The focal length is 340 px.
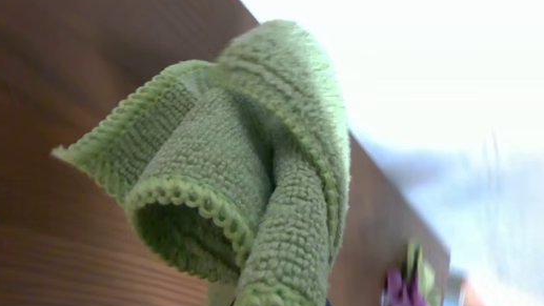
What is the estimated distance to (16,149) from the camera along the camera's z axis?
0.170 m

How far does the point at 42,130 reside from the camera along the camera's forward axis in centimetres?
17.9

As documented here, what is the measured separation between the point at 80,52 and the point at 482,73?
0.355 m

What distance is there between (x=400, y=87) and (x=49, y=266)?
36.0 centimetres

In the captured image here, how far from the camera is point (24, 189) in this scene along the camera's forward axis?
174mm

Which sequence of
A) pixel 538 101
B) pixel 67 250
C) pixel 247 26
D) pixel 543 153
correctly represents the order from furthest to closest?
pixel 543 153, pixel 538 101, pixel 247 26, pixel 67 250

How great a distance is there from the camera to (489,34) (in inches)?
11.87

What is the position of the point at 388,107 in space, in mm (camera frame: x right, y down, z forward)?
(144, -56, 421)

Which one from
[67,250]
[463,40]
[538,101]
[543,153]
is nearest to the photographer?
[67,250]

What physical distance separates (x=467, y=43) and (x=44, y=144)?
34.4cm

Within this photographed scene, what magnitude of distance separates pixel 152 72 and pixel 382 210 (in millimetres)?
449

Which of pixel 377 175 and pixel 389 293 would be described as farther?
pixel 389 293

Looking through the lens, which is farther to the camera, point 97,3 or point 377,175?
point 377,175

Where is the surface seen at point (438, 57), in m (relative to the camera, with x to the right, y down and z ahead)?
(0.165, -0.095, 0.338)

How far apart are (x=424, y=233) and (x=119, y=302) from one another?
2.321 ft

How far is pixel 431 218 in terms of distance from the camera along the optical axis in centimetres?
72.0

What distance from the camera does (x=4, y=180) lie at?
0.167 meters

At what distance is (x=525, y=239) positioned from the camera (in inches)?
27.91

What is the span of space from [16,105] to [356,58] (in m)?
0.294

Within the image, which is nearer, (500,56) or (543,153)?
(500,56)

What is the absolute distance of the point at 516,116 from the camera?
1.277 ft

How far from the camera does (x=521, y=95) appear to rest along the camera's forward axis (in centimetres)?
36.0

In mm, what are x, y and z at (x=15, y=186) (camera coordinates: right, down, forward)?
(-128, 17, 171)
